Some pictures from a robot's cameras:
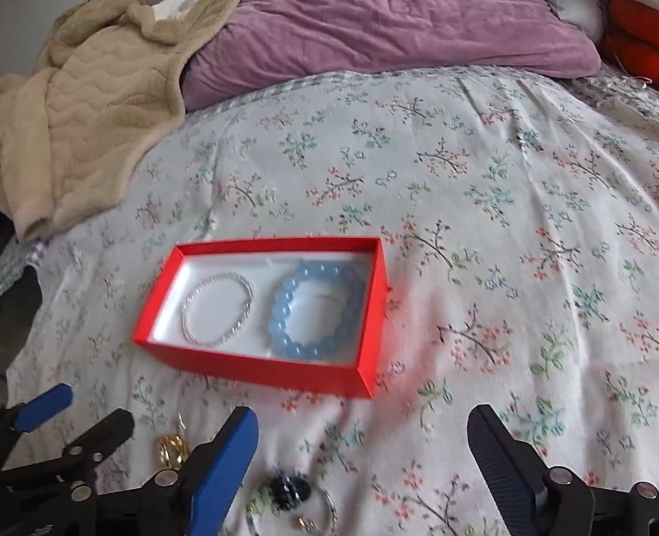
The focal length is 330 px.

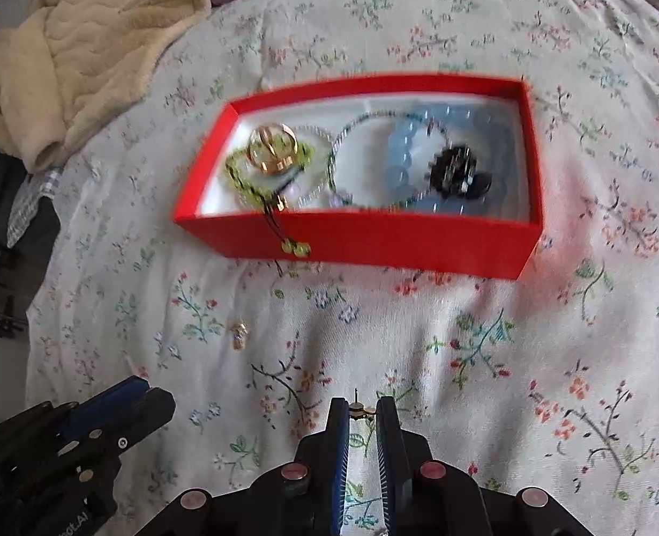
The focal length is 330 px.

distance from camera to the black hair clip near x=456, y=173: 128 millimeters.
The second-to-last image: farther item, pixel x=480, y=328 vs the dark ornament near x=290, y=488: Pixel x=480, y=328.
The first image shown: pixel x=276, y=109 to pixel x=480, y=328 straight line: 385 millimeters.
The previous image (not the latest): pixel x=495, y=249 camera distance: 247 millimeters.
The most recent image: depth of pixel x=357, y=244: 154 millimeters.
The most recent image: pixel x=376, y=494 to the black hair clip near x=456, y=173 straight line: 153 millimeters.
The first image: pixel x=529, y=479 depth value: 57 millimeters.
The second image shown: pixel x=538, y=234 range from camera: 105 millimeters.
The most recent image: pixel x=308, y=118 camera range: 186 millimeters.
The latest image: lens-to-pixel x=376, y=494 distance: 131 millimeters.
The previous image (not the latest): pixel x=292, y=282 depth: 230 millimeters.
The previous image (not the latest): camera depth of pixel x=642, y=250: 203 millimeters.
